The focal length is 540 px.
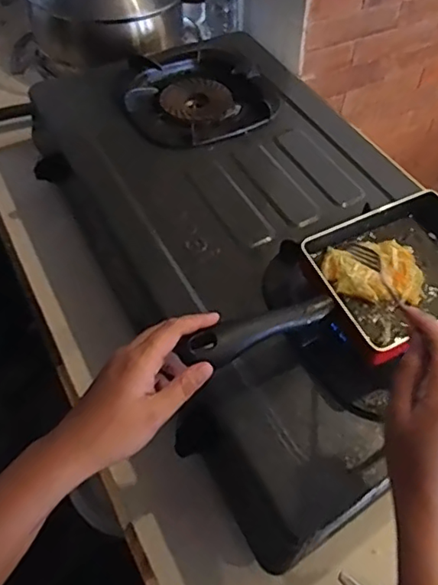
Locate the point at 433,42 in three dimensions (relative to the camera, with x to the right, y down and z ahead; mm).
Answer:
(493, -574, 1129)

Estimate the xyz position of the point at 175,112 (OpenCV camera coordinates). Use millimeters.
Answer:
(-66, -273, 799)

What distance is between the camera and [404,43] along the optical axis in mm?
1096

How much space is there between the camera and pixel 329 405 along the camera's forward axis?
0.526 m

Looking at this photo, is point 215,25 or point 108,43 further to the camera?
point 215,25

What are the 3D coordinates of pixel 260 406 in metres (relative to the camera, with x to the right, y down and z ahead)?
(0.040, 0.100, 0.523)

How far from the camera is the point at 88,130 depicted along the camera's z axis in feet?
2.393

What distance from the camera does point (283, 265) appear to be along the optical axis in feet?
1.983

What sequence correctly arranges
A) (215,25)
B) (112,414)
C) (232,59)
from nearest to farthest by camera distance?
(112,414)
(232,59)
(215,25)

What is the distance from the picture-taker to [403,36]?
3.536ft

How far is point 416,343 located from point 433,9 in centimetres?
98.9

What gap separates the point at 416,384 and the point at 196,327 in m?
0.177

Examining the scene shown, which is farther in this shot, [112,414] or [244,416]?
[244,416]

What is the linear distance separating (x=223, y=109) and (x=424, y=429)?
561 millimetres

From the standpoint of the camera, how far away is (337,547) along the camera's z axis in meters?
0.562

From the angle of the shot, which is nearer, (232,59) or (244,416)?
(244,416)

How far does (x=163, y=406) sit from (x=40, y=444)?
8.9 cm

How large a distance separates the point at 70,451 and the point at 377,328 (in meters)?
0.282

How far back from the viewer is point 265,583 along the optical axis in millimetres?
560

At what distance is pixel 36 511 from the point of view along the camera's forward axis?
1.367ft

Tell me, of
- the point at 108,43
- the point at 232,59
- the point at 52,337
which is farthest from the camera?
the point at 108,43

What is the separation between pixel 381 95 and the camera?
46.57 inches

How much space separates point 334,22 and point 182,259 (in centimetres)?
63.2
